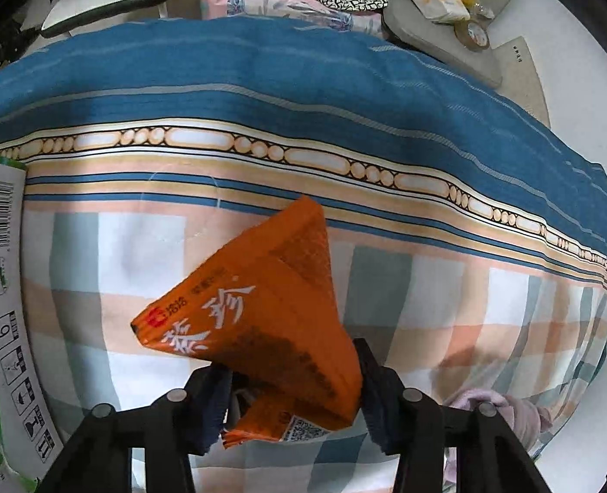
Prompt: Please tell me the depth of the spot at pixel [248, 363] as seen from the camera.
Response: around 7.6 centimeters

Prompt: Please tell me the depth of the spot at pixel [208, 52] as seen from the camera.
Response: around 10.0 centimeters

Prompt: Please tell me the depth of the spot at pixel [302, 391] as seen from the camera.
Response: around 7.7 centimeters

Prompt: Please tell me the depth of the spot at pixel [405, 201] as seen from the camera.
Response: around 12.1 centimeters

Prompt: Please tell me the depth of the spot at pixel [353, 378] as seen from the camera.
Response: around 8.3 centimeters

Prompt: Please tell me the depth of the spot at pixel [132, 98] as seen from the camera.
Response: around 9.1 centimeters

